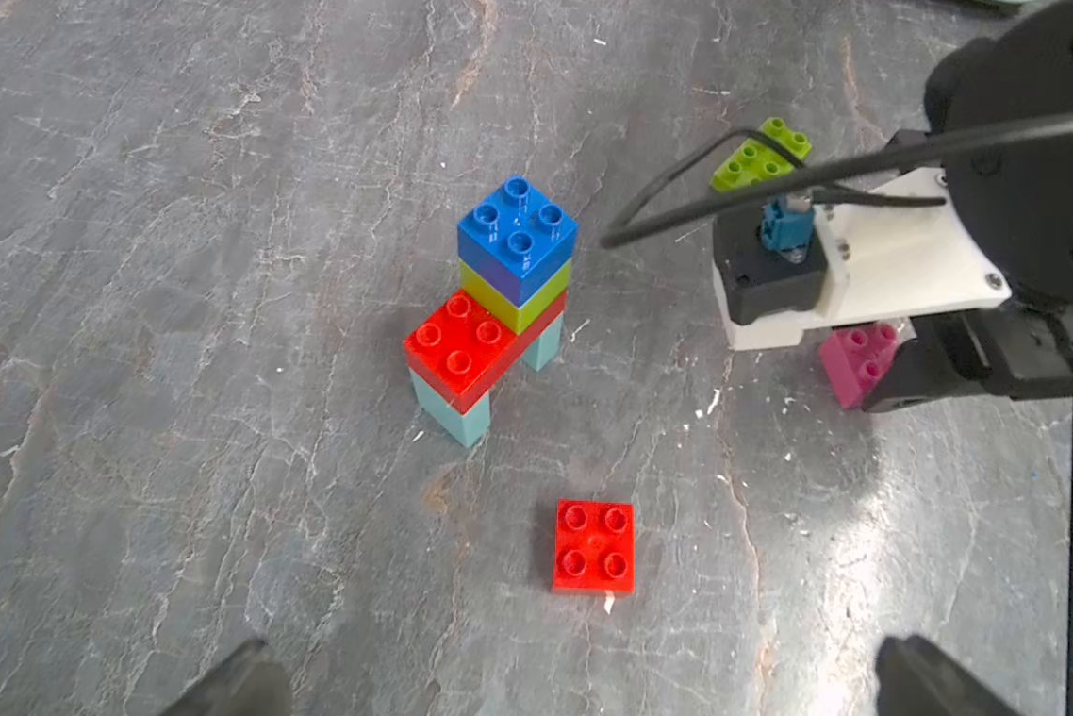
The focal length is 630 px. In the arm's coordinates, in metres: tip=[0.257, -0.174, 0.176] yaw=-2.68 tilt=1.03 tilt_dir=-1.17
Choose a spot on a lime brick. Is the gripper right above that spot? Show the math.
Lime brick: pixel (757, 156)
Spot straight below the gripper: (533, 698)
Gap right in the image ≈ 0.122 m
Gap up in the image ≈ 0.260 m
Image right, in the arm's axes = (cos(yaw), sin(yaw)) = (cos(-2.68), sin(-2.68)) = (-0.895, -0.445)
Image up, in the arm's axes = (-sin(yaw), cos(yaw)) = (0.445, -0.895)
Move = gap right × image right + gap up × image up = 0.122 × (-0.895, -0.445) + 0.260 × (0.445, -0.895) = (0.007, -0.287) m
New position = tip + move = (0.257, -0.174) + (0.007, -0.287) = (0.264, -0.461) m
Distance to move = √(0.007² + (-0.287)²) = 0.287 m
Lined up (within 0.02 m)? 0.287 ≥ 0.02, so no
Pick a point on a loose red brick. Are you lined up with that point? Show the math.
Loose red brick: pixel (592, 546)
Spot straight below the gripper: (533, 698)
Gap right in the image ≈ 0.021 m
Gap up in the image ≈ 0.049 m
Image right, in the arm's axes = (cos(yaw), sin(yaw)) = (cos(-2.68), sin(-2.68)) = (-0.895, -0.445)
Image up, in the arm's axes = (-sin(yaw), cos(yaw)) = (0.445, -0.895)
Move = gap right × image right + gap up × image up = 0.021 × (-0.895, -0.445) + 0.049 × (0.445, -0.895) = (0.003, -0.053) m
New position = tip + move = (0.257, -0.174) + (0.003, -0.053) = (0.260, -0.227) m
Distance to move = √(0.003² + (-0.053)²) = 0.053 m
Lined up (within 0.02 m)? 0.053 ≥ 0.02, so no
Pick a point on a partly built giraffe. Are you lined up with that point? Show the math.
Partly built giraffe: pixel (492, 311)
Spot straight below the gripper: (533, 698)
Gap right in the image ≈ -0.023 m
Gap up in the image ≈ 0.122 m
Image right, in the arm's axes = (cos(yaw), sin(yaw)) = (cos(-2.68), sin(-2.68)) = (-0.895, -0.445)
Image up, in the arm's axes = (-sin(yaw), cos(yaw)) = (0.445, -0.895)
Move = gap right × image right + gap up × image up = -0.023 × (-0.895, -0.445) + 0.122 × (0.445, -0.895) = (0.075, -0.099) m
New position = tip + move = (0.257, -0.174) + (0.075, -0.099) = (0.332, -0.273) m
Distance to move = √(0.075² + (-0.099)²) = 0.124 m
Lined up (within 0.02 m)? 0.124 ≥ 0.02, so no
